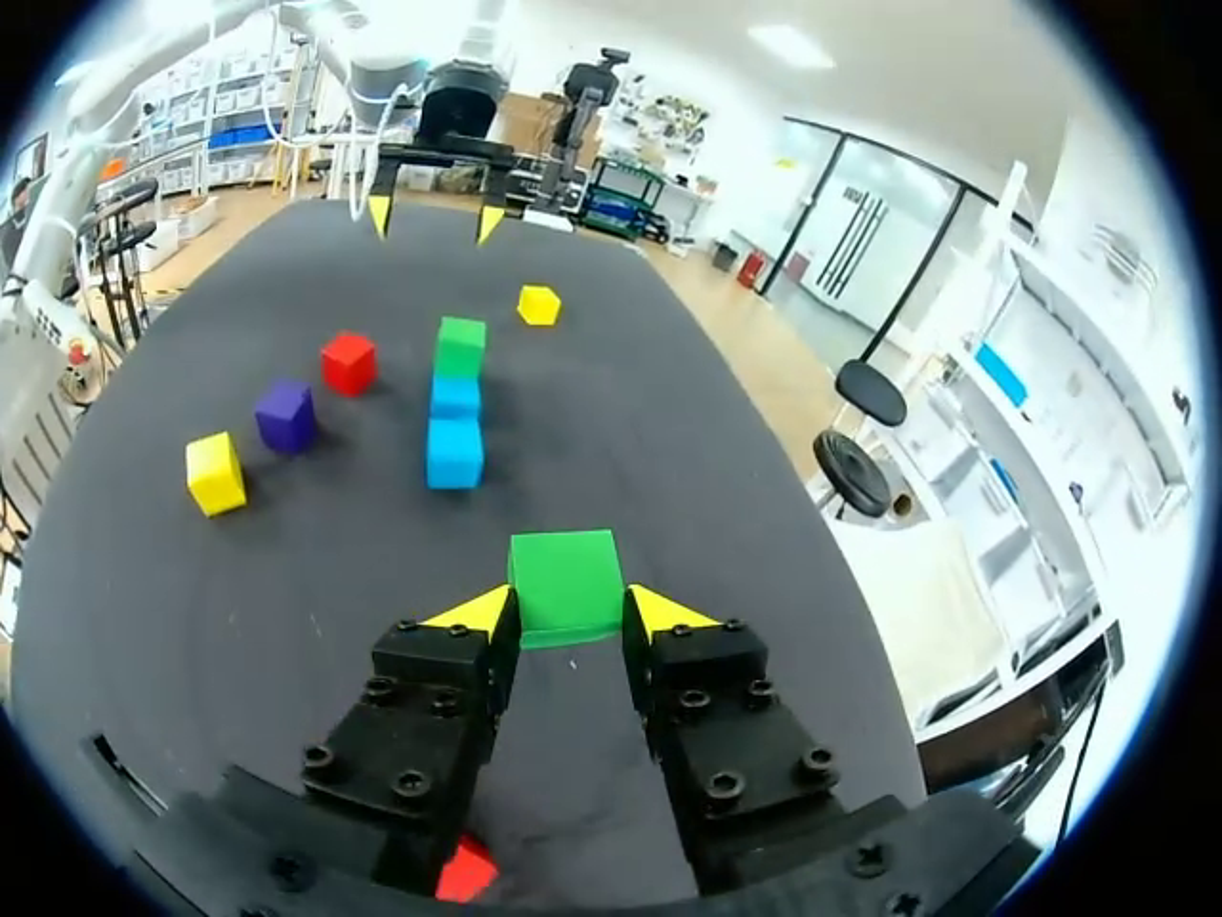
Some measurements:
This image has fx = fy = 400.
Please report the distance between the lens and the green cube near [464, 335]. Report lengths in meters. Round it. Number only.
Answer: 0.25
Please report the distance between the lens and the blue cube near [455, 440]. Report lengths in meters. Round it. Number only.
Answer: 0.22
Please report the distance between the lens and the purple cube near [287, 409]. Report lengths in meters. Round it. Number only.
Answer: 0.19
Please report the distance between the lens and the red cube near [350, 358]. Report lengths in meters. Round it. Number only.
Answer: 0.24
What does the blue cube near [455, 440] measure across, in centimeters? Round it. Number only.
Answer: 3
